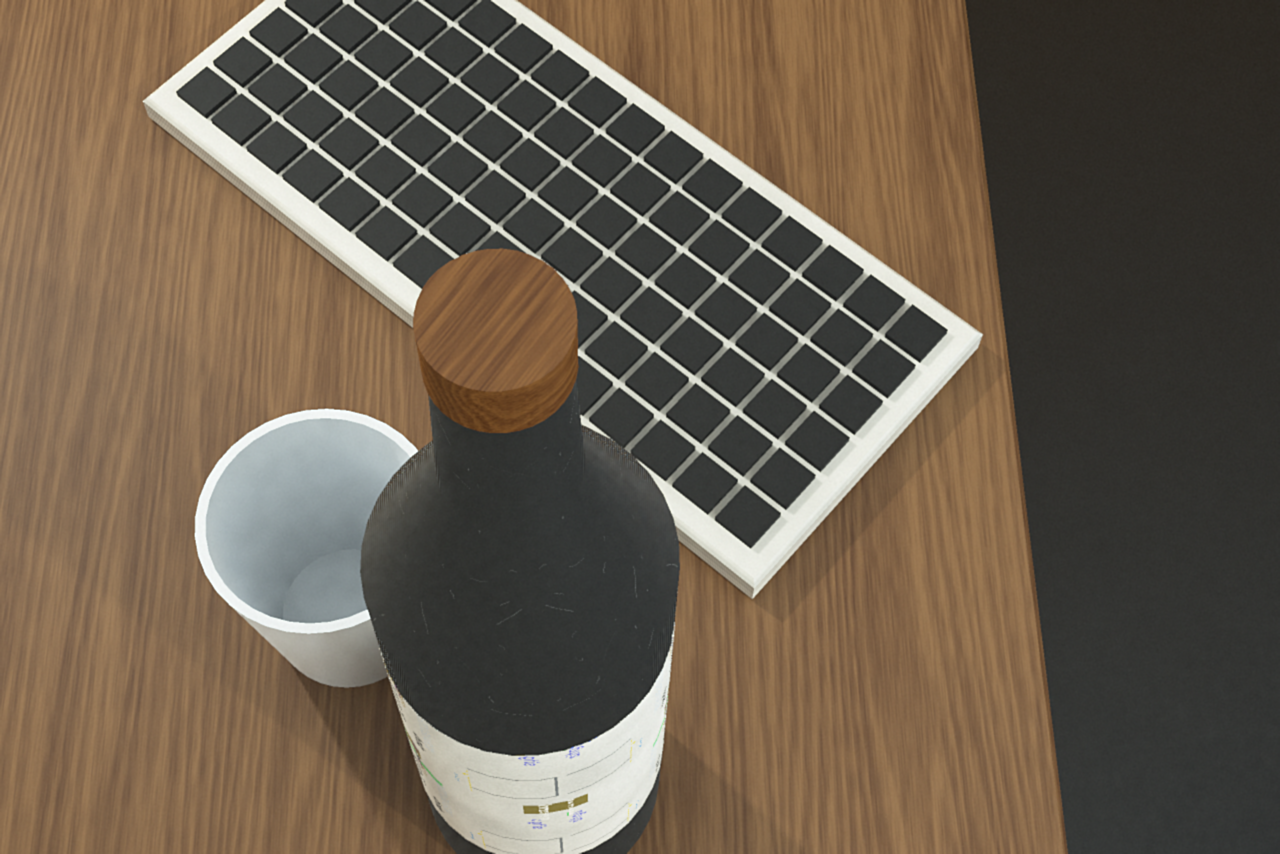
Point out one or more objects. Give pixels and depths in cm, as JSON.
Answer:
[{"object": "keyboard", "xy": [624, 206], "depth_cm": 69.2}]

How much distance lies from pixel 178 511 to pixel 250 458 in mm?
87

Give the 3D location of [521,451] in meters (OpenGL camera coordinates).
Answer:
(-0.023, -0.005, -0.360)

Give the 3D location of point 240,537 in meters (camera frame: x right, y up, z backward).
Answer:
(-0.126, -0.035, -0.589)

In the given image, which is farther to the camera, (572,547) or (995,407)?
(995,407)

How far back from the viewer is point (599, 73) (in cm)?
71.9

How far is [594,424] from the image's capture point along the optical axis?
0.651m

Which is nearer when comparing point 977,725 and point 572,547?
point 572,547

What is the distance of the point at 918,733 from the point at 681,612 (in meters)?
0.089

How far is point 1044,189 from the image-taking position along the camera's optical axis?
1.735m

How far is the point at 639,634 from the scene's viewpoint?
1.412ft

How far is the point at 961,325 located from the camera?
0.673 metres

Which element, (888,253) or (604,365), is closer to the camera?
(604,365)

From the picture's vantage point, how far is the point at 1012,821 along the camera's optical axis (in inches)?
23.90

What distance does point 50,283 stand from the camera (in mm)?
690

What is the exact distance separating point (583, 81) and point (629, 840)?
29.3 cm

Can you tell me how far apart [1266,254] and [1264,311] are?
0.200 feet

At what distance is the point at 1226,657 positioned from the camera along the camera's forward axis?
1535 millimetres
